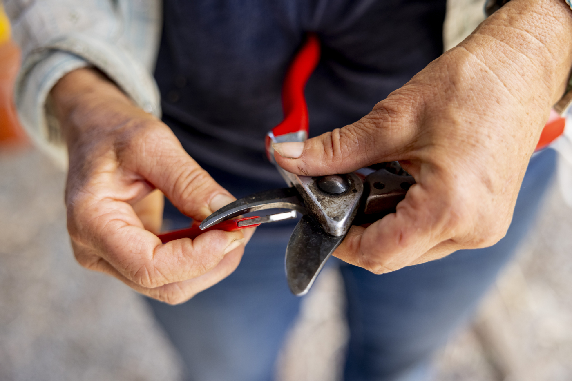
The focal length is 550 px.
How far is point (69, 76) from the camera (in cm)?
35.4
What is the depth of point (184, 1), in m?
0.35
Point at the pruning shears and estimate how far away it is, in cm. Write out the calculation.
Pixel: (313, 193)
Opposite edges: (304, 294), (317, 38)
Span in the image = sqrt((317 - 304)**2 + (294 - 38)**2) = 256 px
True span ~ 13.5 cm
Depth = focal length * true span / span in the image = 550 * 13.5 / 256 = 29.0 cm
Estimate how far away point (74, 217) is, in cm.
29.5
